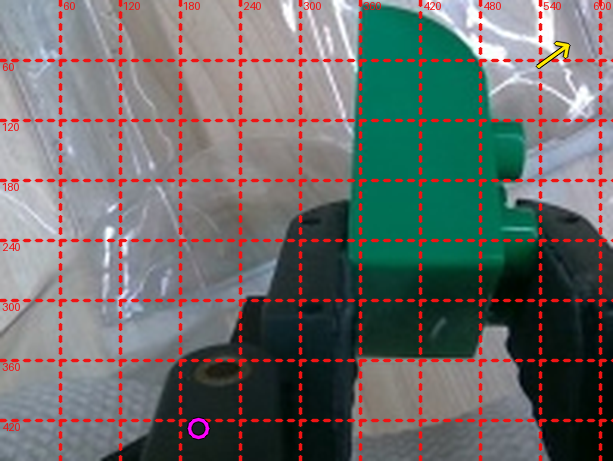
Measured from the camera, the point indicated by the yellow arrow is 0.24 metres away.
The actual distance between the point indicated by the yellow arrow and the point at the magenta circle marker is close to 0.23 metres.
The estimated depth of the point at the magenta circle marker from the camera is 0.06 metres.
